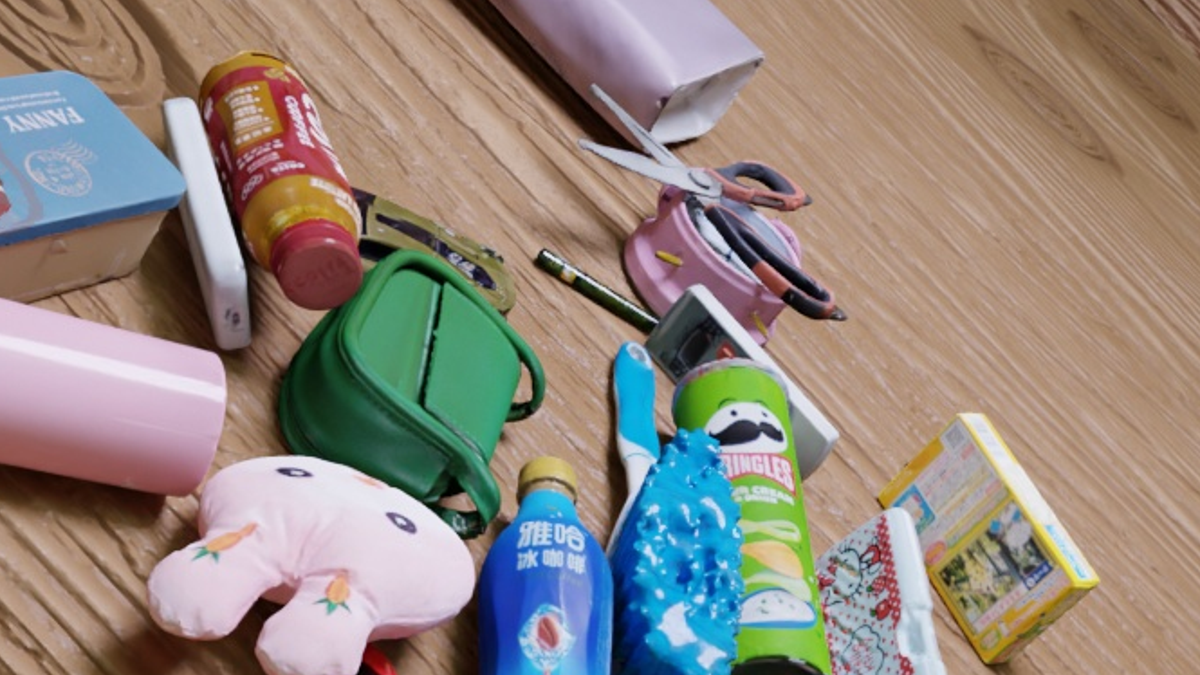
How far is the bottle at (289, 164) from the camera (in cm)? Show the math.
Edges: (229, 58), (338, 306)
Real size across the line of sight ≈ 13.6 cm
Apparent size = √((338 - 229)² + (306 - 58)²) = 271 px
Focal length ≈ 1660 px
Distance from the camera = focal length × real size / apparent size = 1660 × 13.6 / 271 = 83.3 cm
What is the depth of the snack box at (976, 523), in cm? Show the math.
Edges: (922, 449), (1047, 627)
Real size across the line of sight ≈ 13.9 cm
Apparent size = √((1047 - 922)² + (627 - 449)²) = 218 px
Distance from the camera = focal length × real size / apparent size = 1660 × 13.9 / 218 = 105.8 cm
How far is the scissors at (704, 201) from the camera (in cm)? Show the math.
Edges: (589, 88), (846, 316)
Real size across the line of sight ≈ 22.5 cm
Apparent size = √((846 - 589)² + (316 - 88)²) = 344 px
Distance from the camera = focal length × real size / apparent size = 1660 × 22.5 / 344 = 108.6 cm
